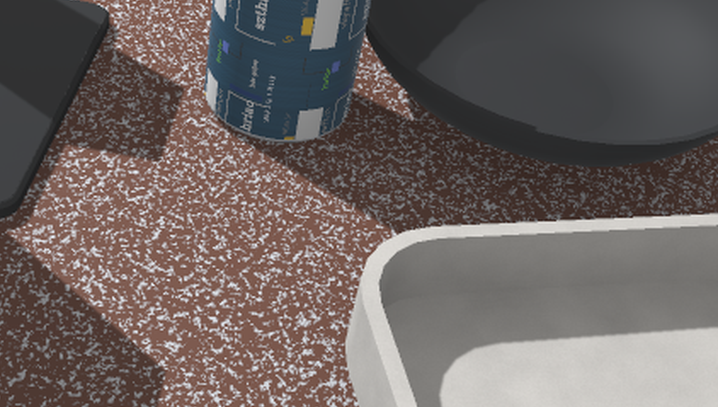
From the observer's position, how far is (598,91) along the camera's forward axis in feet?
1.84

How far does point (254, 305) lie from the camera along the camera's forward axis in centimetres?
42.0

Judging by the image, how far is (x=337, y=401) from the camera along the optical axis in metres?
0.39

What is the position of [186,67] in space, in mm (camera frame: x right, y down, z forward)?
(-80, -63, 525)

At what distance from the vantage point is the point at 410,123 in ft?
1.71

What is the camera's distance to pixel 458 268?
42.9 cm

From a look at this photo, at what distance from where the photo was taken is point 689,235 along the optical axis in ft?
1.47

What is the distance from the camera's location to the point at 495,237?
1.385 ft

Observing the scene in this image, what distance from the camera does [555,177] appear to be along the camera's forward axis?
0.51 metres

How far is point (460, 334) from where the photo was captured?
42.3cm
